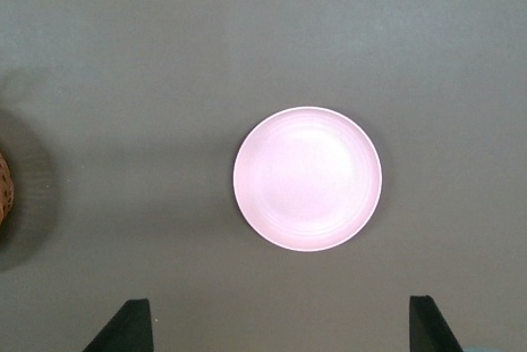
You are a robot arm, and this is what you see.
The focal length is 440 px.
[request] Sideways adjustment for the pink plate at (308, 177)? Tell me briefly.
[reply] Estimate: 0.013 meters right.
